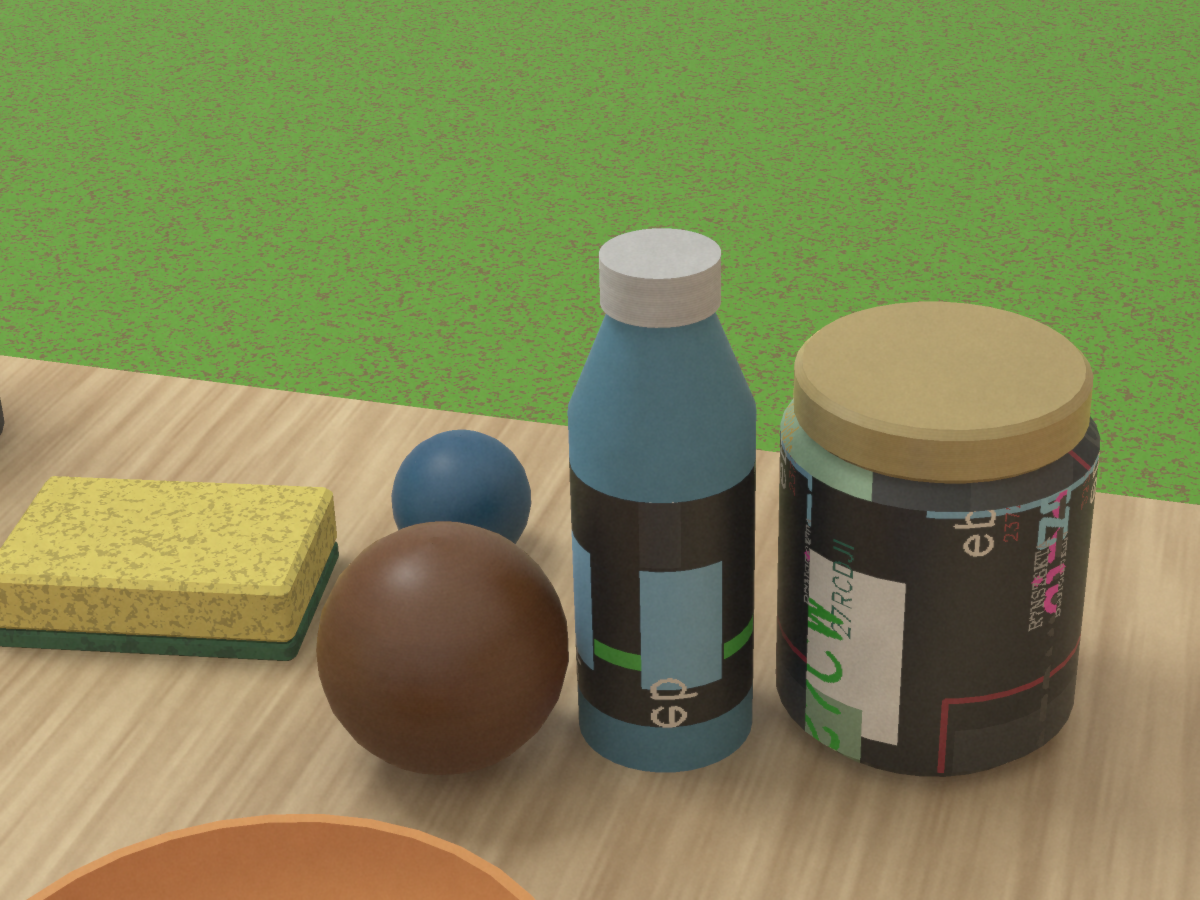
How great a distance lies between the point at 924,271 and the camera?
2.505 metres

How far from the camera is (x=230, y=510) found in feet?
2.140

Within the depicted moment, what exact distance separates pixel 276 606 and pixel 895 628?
18.1 centimetres

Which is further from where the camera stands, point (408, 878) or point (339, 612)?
point (339, 612)

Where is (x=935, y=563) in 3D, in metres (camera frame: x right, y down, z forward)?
(0.083, 0.028, 0.533)

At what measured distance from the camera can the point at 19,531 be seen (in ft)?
2.115

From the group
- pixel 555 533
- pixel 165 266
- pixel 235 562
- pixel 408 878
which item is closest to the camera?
pixel 408 878

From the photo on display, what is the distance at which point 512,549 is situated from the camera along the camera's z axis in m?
0.564

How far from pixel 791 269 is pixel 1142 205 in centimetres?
47.4

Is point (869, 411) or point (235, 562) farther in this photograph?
point (235, 562)

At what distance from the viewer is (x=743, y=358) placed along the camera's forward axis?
2324 mm

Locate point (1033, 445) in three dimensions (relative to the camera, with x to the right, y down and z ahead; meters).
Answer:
(0.105, -0.001, 0.525)

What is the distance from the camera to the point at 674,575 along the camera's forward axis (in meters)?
0.546

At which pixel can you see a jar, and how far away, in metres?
[934, 536], 0.529 metres

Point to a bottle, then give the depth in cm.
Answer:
(663, 512), 53.7 cm

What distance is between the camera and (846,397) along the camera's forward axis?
53.6cm

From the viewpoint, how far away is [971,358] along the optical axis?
552 millimetres

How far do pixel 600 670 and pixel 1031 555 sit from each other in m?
0.116

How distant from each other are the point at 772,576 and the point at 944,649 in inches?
4.72
